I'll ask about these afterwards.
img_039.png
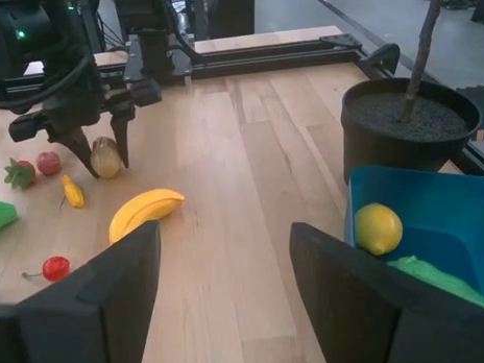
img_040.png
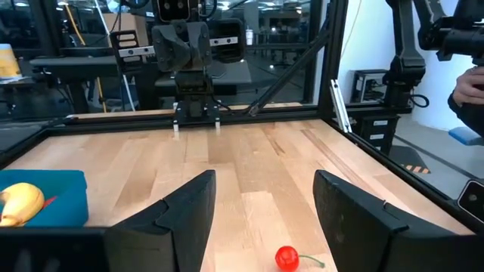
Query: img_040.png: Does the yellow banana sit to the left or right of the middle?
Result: left
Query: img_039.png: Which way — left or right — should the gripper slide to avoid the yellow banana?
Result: right
